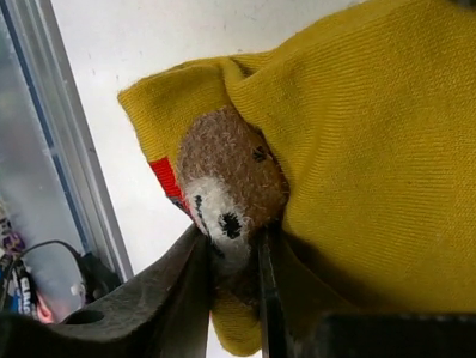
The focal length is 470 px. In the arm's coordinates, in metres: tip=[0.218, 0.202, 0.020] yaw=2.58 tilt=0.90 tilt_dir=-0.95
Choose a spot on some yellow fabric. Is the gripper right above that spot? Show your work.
Yellow fabric: at (446, 139)
Spot straight below the gripper: (250, 220)
Offset right in the picture ≈ 0.057 m
Offset up in the picture ≈ 0.054 m
Picture right, in the arm's axes = (cos(yaw), sin(yaw)) = (cos(2.58), sin(2.58)) = (-0.846, 0.533)
Picture up, in the arm's axes = (-sin(yaw), cos(yaw)) = (-0.533, -0.846)
Move = offset right × picture right + offset up × picture up = 0.057 × (-0.846, 0.533) + 0.054 × (-0.533, -0.846) = (-0.077, -0.015) m
Goal = tip + move = (0.218, 0.202) + (-0.077, -0.015) = (0.141, 0.187) m
Distance to move = √((-0.077)² + (-0.015)²) = 0.078 m
Lined up (within 0.02 m)? 0.078 ≥ 0.02, so no
